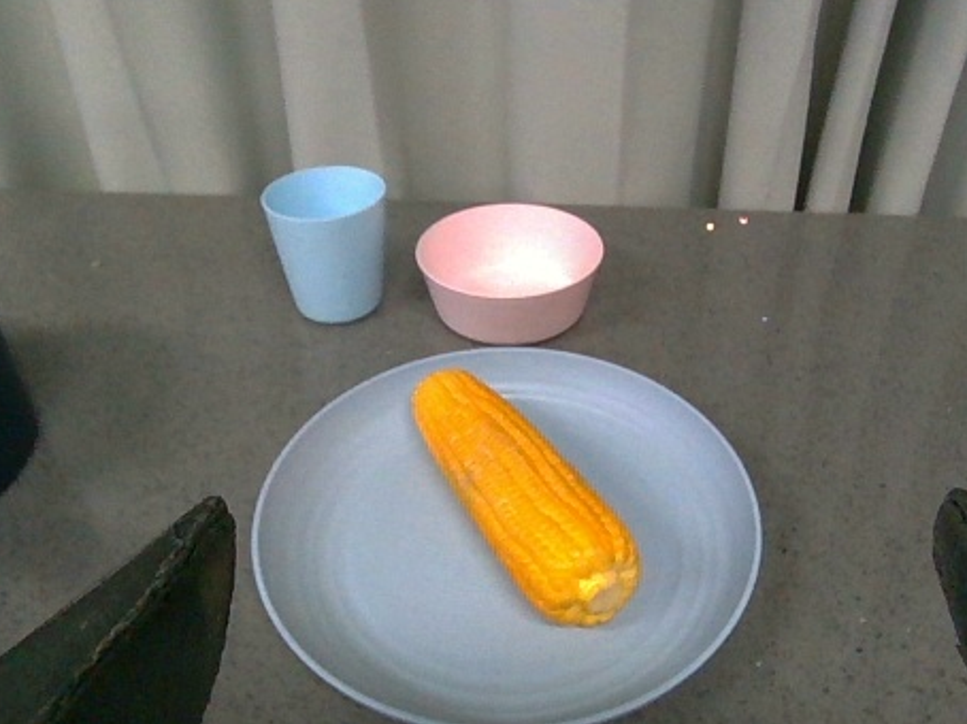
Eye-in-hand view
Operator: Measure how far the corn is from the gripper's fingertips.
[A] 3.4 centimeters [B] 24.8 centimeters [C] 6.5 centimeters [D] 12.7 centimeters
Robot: [B]
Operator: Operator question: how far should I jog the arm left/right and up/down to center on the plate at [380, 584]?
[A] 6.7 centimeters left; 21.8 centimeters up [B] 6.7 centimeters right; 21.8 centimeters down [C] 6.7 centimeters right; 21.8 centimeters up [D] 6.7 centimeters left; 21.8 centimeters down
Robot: [D]
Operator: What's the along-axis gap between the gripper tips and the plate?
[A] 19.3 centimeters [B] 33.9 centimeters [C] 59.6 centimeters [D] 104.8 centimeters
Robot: [A]
